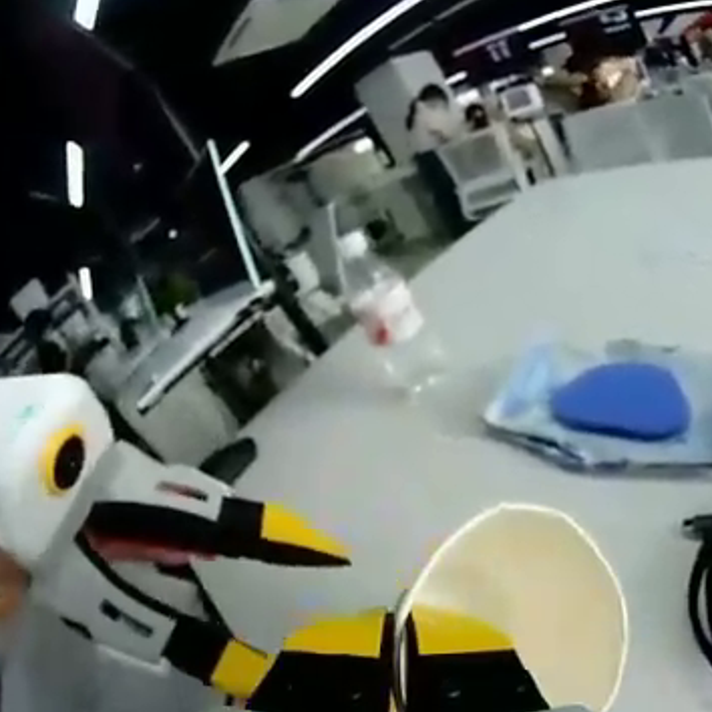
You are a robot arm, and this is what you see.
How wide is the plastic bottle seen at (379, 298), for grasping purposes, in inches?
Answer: Roughly 2.2 in
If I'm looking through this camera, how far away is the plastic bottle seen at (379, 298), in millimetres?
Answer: Roughly 388 mm
